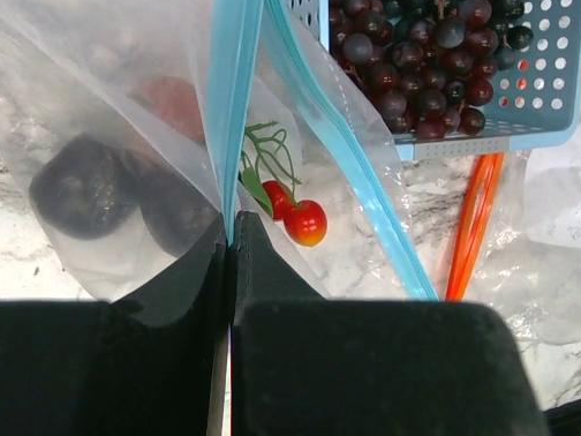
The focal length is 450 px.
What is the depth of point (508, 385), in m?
0.030
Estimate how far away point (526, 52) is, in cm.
35.3
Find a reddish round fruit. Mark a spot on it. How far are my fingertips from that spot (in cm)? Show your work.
Where the fingertips would meet: at (235, 221), depth ≈ 14.9 cm
Reddish round fruit: at (306, 222), depth ≈ 23.7 cm
Forward = object depth − fingertip depth = 23.7 − 14.9 = 8.8 cm
Right of the fingertips ≈ 3.2 cm
Down from the fingertips ≈ 1.1 cm
Distance = √(forward² + right² + down²) = √(8.8² + 3.2² + 1.1²) = 9.4 cm
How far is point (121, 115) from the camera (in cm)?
28.9
